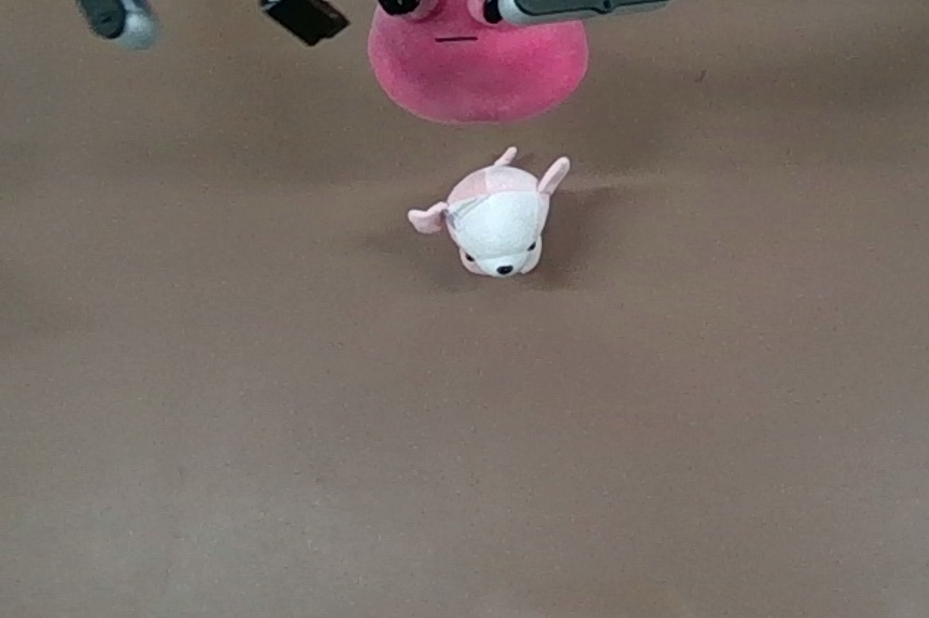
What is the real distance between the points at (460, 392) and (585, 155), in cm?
31.2
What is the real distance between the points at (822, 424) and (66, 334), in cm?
84.7
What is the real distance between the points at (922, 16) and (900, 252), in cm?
31.6
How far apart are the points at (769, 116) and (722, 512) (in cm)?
46.3
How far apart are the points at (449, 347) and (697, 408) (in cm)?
28.1
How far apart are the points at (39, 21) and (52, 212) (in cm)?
27.3
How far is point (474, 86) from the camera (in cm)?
81.7
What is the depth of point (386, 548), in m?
1.01
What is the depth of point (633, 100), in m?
1.19
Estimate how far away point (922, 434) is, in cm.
103.5
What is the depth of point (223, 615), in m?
0.99
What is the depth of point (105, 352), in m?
1.09
